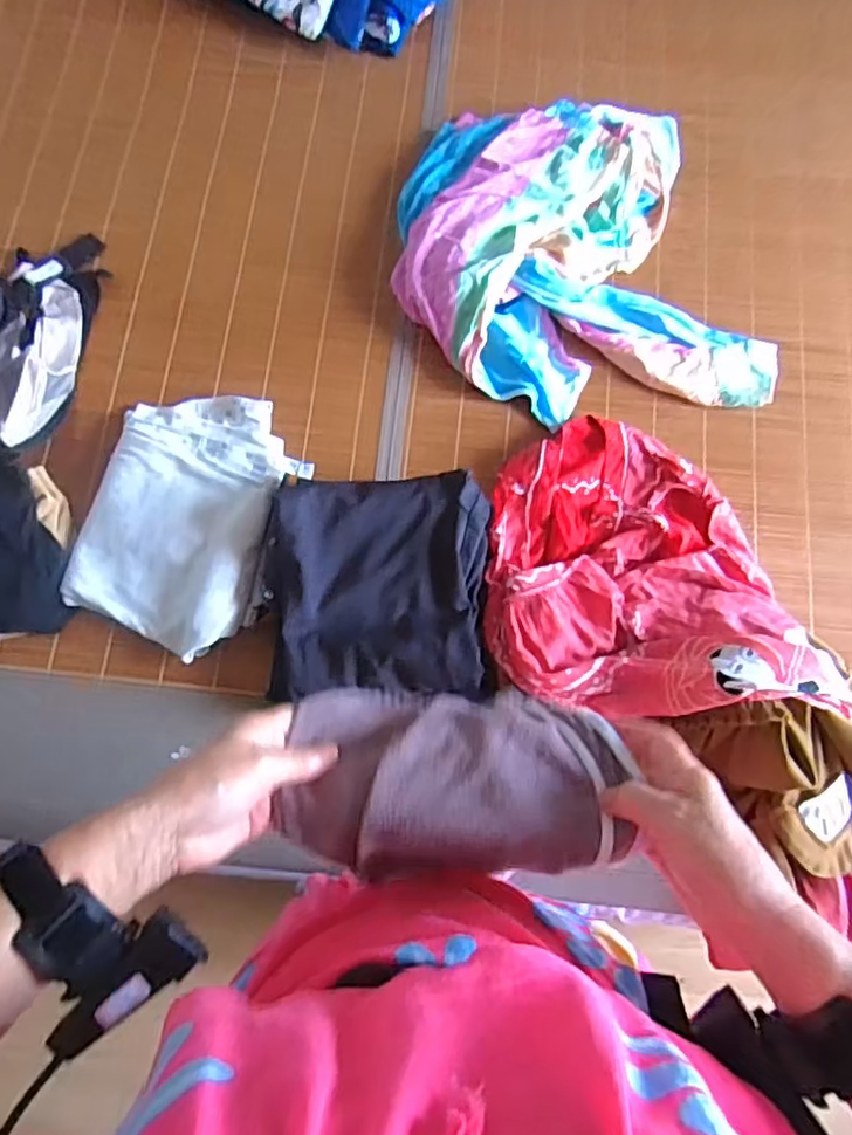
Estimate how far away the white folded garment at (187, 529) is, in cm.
79.8
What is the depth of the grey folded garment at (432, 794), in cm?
44.0
